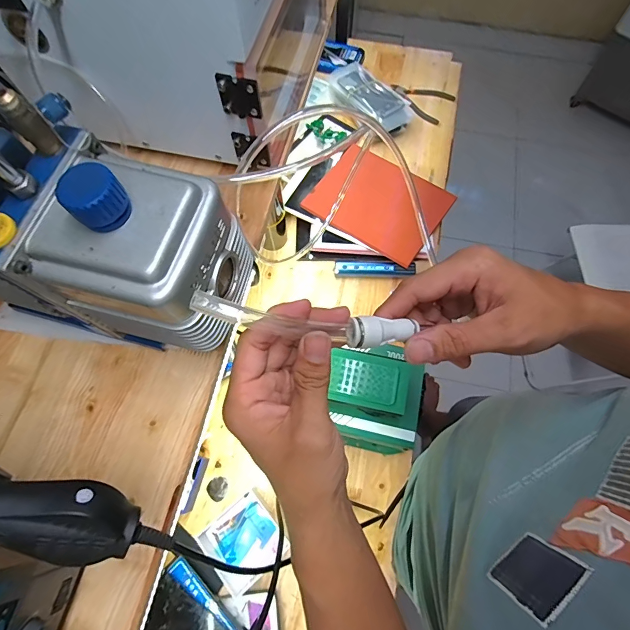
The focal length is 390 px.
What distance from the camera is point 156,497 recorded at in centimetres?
35.0

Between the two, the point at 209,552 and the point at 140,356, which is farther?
the point at 209,552

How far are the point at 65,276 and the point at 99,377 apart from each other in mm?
163

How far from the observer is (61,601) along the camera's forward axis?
0.974ft

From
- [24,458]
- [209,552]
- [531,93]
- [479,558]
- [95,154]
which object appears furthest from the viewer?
[531,93]

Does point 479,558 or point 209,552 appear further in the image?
point 209,552

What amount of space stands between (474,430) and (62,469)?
39.1 cm

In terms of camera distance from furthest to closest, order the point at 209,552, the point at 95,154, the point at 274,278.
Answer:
the point at 274,278 → the point at 209,552 → the point at 95,154

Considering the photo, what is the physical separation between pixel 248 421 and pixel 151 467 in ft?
0.635

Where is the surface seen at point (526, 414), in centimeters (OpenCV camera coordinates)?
(19.0, 8.9, 34.6)

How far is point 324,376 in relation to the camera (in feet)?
0.748

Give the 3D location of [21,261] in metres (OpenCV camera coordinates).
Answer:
(-0.195, -0.036, 0.257)

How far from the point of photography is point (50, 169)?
273mm

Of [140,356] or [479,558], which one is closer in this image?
[479,558]

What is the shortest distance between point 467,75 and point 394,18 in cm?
40.5

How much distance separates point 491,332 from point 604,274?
109.1cm

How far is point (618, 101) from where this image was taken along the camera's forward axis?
4.781 feet

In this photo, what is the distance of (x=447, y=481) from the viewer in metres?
0.348

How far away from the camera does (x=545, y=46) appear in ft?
5.184

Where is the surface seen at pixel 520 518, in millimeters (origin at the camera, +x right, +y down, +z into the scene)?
(134, 133, 252)

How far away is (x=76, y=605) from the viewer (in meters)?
0.321

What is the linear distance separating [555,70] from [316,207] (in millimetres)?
1519

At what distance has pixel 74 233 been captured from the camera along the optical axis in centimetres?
25.9
